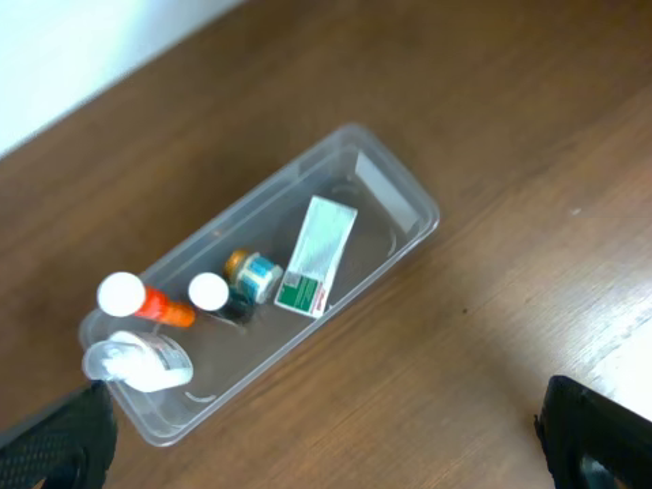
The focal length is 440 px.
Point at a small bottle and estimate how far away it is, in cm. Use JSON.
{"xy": [138, 358], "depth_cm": 36.6}
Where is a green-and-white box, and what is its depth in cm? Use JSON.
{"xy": [308, 279], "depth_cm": 45.6}
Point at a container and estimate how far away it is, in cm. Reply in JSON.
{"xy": [347, 170], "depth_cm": 49.4}
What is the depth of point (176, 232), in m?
0.50
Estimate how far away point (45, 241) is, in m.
0.50
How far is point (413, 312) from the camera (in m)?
0.48
